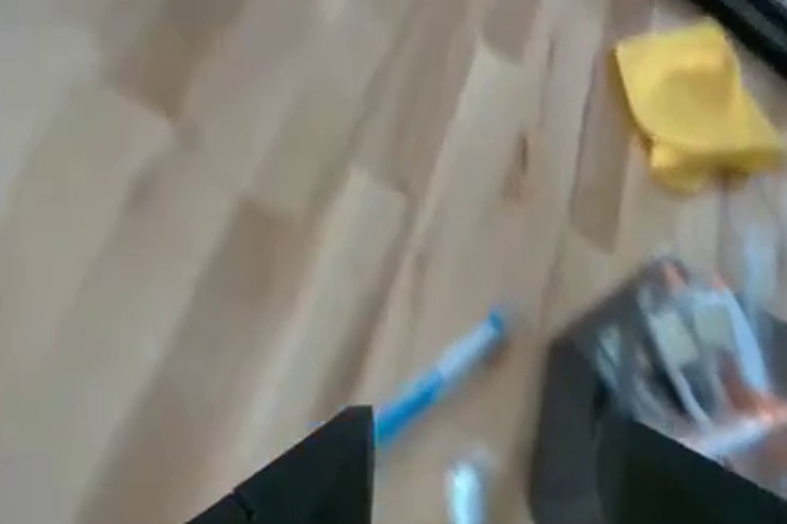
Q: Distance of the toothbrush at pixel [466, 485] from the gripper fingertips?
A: approx. 0.239 m
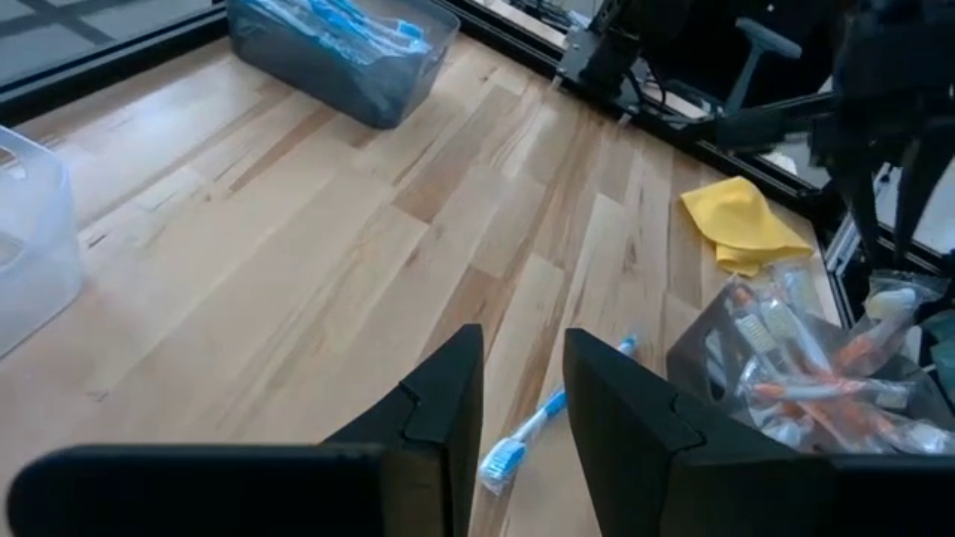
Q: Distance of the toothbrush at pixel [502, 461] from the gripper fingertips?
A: approx. 0.207 m
